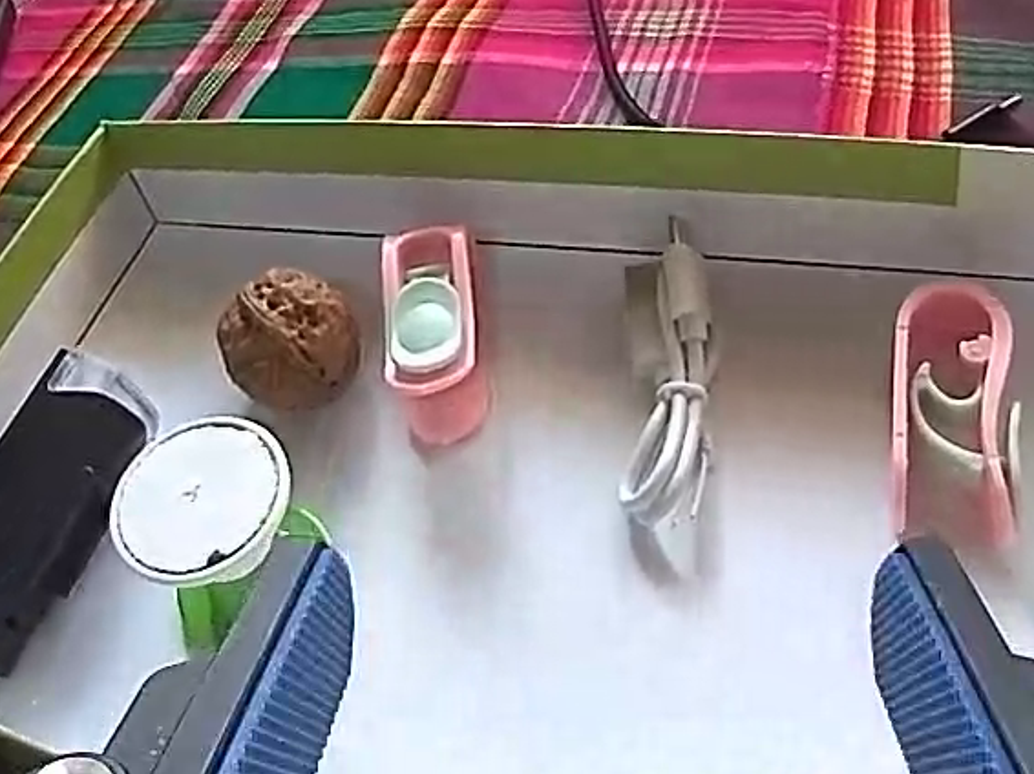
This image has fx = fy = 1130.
From the viewpoint of this photo, the walnut is 8.5 inches away.
Edge to edge, the walnut spans 1.1 inches.
